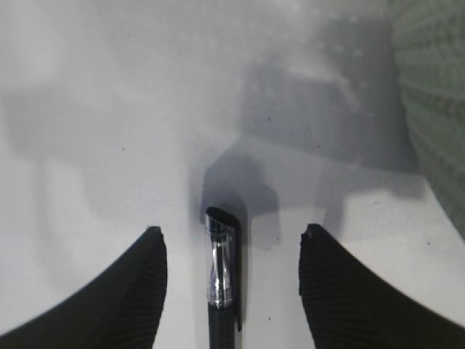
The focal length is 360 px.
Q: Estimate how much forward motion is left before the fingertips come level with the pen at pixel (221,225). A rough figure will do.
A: 1 cm
